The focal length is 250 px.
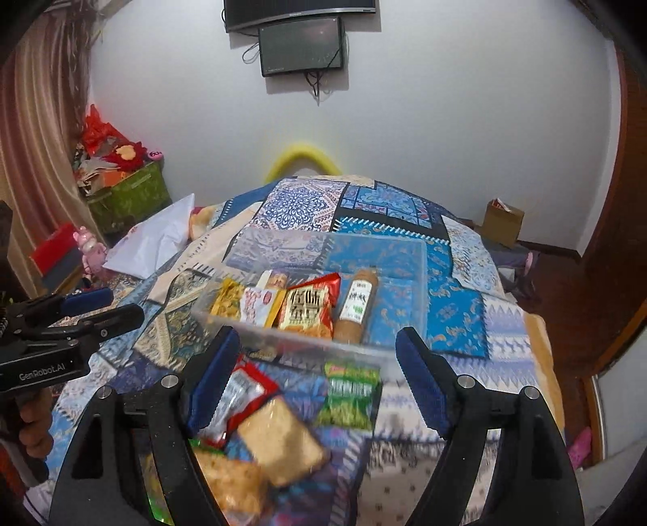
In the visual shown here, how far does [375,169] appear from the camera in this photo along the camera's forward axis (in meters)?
1.217

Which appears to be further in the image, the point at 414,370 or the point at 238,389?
the point at 238,389

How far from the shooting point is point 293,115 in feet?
3.611

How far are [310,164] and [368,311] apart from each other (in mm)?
1137

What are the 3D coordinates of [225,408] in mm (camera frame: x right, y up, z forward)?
(-91, -140, 210)

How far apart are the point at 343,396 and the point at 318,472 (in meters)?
0.083

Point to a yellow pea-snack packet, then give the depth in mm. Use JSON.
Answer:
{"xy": [235, 299], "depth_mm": 299}

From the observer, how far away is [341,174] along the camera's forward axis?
126.6 centimetres

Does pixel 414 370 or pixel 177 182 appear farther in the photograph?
pixel 177 182

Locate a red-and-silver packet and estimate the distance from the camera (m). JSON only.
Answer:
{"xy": [239, 398], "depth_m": 0.220}

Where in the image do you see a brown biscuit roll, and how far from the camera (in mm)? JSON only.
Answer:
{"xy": [356, 308], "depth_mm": 282}

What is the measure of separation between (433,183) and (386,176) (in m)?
0.266

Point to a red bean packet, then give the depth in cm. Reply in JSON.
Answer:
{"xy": [309, 305], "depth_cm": 28.7}

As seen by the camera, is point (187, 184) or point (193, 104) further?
point (187, 184)

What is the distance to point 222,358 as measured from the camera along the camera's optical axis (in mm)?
91

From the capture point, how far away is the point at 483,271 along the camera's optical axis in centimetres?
39.2

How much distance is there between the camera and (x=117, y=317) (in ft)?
0.407

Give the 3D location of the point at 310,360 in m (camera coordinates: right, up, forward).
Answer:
(-0.007, -0.104, 0.272)

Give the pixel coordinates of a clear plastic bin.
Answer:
[409, 259]

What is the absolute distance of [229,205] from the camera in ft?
2.246

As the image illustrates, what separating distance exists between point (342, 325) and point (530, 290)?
4.261 feet

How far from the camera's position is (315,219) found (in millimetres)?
463

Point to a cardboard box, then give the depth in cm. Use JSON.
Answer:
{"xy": [502, 220], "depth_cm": 93.4}
